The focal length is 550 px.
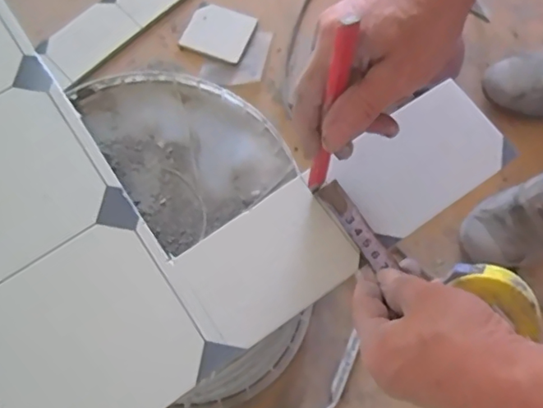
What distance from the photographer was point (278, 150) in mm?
429

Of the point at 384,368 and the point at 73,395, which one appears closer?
the point at 384,368

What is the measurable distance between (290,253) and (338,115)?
0.111 metres

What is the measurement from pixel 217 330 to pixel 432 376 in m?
0.145

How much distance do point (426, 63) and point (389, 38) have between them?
0.028 metres

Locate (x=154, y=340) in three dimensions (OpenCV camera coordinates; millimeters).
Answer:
(-79, 92, 372)

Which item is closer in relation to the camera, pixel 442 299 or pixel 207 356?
pixel 442 299

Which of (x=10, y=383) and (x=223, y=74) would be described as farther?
(x=223, y=74)

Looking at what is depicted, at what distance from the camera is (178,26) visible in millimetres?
878

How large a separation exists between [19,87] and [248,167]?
0.621 ft

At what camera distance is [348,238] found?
39.0 cm

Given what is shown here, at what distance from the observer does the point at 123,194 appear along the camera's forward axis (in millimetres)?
401

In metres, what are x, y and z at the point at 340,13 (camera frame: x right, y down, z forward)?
(0.039, -0.108, 0.312)

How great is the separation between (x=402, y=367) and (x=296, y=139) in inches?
21.20

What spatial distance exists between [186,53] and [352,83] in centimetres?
58.2

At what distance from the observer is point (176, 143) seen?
43.1 centimetres

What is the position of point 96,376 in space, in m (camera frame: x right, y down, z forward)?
(-0.115, 0.114, 0.364)

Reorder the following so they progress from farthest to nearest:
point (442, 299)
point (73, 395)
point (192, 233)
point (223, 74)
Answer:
point (223, 74), point (192, 233), point (73, 395), point (442, 299)

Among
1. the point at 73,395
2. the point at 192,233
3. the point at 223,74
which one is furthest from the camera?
the point at 223,74

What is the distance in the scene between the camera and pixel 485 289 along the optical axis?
1.105ft

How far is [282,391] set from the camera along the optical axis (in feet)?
2.308

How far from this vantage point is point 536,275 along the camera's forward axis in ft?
2.443

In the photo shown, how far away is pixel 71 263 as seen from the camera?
1.266 feet
